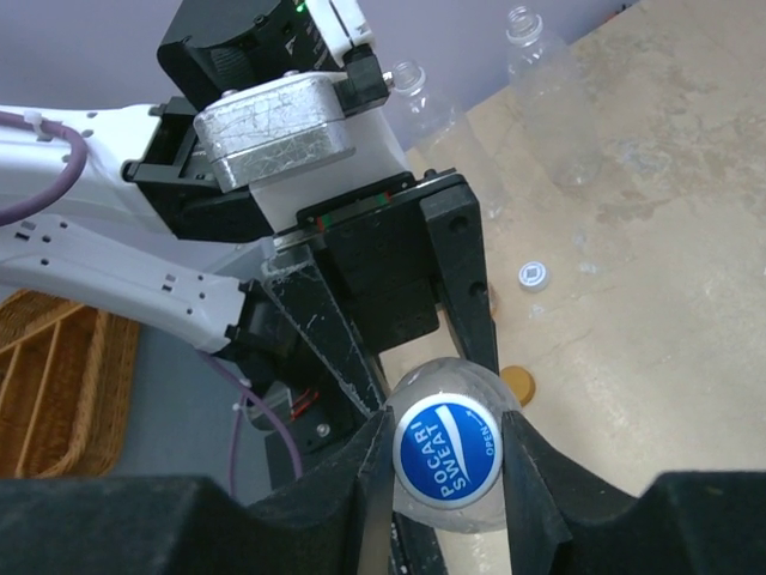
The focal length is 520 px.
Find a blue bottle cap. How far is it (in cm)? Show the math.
Location: (447, 443)
Edges: (448, 393), (448, 508)
Span in the image = 508 - 393 = 115 px
True span ≈ 2.8 cm
Depth = focal length · true span / span in the image = 520 · 2.8 / 115 = 12.7 cm
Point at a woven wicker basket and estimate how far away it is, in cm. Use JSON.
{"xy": [41, 407], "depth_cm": 71.5}
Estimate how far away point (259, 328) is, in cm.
50.2
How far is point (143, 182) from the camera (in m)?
0.28
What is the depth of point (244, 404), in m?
0.63
